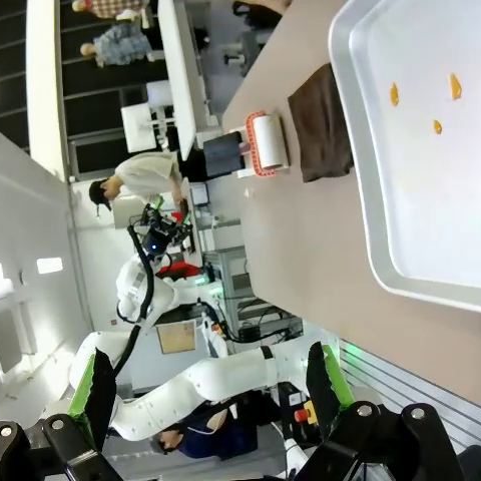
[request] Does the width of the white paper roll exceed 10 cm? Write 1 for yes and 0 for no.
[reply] 0
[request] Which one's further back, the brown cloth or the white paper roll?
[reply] white paper roll
